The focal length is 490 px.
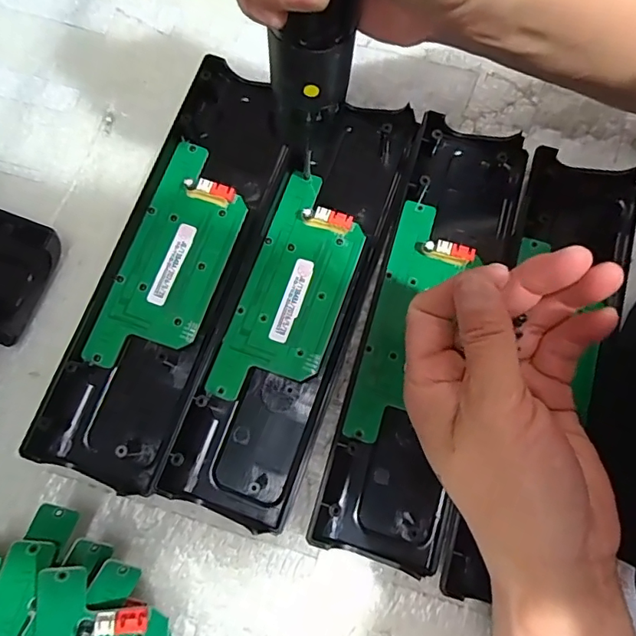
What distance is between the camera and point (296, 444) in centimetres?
26.4

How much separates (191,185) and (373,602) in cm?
24.5

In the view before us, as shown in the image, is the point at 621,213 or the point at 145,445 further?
the point at 621,213

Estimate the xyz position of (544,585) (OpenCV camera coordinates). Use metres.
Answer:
(0.076, 0.090, 0.166)

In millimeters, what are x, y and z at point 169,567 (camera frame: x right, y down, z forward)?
(-76, 128, 253)

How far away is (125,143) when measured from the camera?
30.6 cm

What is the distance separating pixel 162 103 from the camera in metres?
0.310

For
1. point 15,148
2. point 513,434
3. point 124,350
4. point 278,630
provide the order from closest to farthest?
point 513,434 < point 278,630 < point 124,350 < point 15,148

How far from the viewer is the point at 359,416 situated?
0.261m

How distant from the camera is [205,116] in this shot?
303 millimetres

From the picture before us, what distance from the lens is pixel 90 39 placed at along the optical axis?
320 millimetres

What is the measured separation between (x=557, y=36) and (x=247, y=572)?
0.932ft

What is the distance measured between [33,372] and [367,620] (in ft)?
0.732

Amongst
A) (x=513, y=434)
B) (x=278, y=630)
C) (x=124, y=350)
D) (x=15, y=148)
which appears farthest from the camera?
(x=15, y=148)

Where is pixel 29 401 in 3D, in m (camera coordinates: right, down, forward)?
(-0.158, 0.045, 0.269)

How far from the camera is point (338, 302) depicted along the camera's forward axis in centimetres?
27.3

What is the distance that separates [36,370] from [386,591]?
8.81 inches

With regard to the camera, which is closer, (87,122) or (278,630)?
(278,630)

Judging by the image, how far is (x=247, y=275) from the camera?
11.06 inches

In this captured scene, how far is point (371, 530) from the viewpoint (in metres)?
0.255

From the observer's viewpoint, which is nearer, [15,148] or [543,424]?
[543,424]

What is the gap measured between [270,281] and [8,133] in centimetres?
19.4

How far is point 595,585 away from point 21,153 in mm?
367
